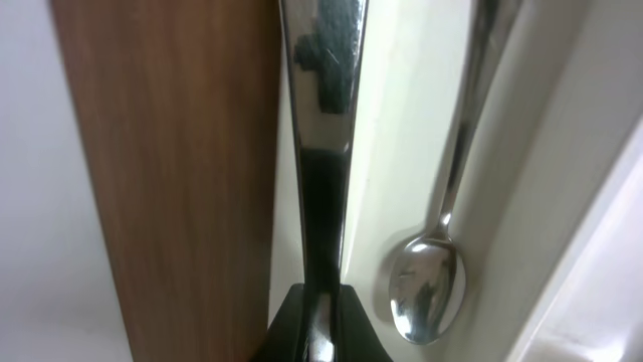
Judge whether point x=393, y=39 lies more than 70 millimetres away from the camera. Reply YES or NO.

YES.

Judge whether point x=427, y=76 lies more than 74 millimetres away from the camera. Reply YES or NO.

YES.

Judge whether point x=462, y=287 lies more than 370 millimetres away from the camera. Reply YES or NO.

NO.

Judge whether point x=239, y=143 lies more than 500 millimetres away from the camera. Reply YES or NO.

NO.

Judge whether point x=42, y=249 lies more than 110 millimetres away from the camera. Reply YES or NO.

YES.

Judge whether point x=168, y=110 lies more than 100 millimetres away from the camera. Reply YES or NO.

YES.

